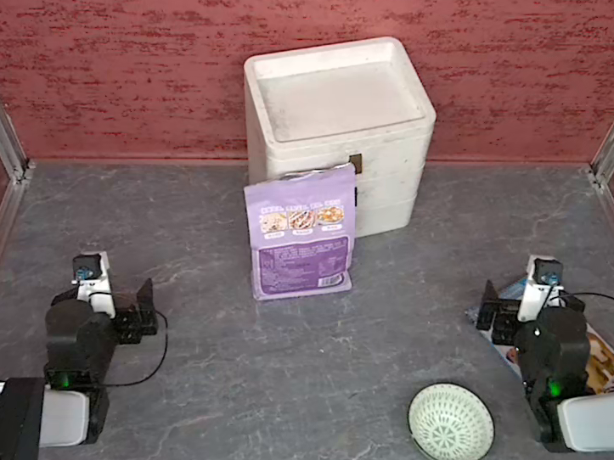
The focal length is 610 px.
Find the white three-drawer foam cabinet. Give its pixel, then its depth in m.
(368, 106), 0.988 m
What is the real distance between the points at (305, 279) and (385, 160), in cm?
22.9
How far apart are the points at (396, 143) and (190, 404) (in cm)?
50.2
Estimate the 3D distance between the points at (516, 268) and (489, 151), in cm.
27.8
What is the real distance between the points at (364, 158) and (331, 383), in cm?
35.1
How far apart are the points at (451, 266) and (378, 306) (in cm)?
16.2
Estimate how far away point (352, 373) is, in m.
0.954
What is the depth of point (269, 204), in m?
0.933
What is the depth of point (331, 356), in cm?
97.0
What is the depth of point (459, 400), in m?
0.881
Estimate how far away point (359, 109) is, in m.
0.983
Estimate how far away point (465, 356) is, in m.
0.974
